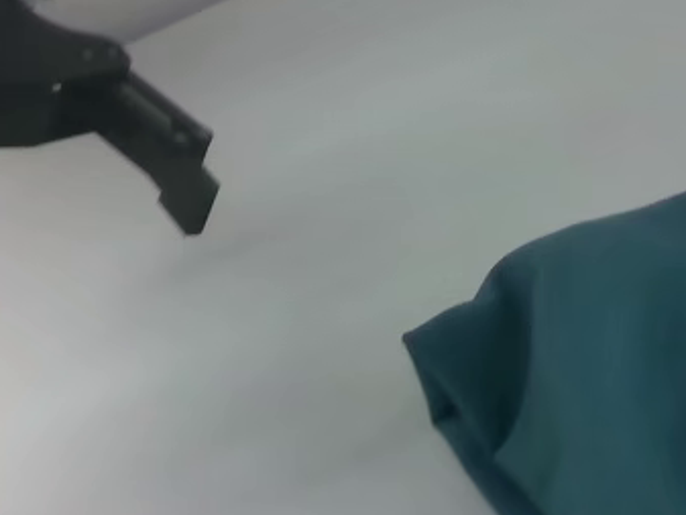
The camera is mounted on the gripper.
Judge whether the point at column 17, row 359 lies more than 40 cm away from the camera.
yep
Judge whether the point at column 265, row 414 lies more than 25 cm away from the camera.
yep
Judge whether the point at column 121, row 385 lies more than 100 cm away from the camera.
nope
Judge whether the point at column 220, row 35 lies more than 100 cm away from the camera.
nope
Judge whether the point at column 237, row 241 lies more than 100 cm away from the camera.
nope
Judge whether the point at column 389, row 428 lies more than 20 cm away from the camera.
yep
